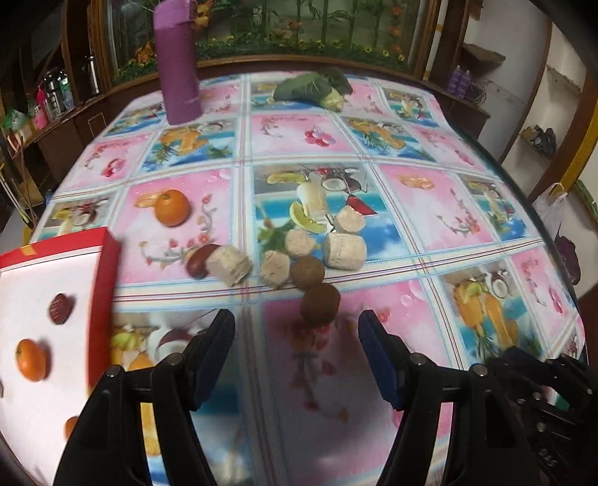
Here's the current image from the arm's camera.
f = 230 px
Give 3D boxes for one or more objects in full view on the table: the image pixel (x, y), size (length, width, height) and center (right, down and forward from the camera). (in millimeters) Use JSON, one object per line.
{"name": "brown ball", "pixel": [320, 303], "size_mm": [22, 22, 21], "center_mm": [12, 39, 138]}
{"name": "beige food chunk", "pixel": [230, 265], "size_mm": [26, 19, 23], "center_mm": [-46, 16, 148]}
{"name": "beige food chunk", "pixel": [341, 251], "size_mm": [28, 19, 22], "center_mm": [31, 9, 162]}

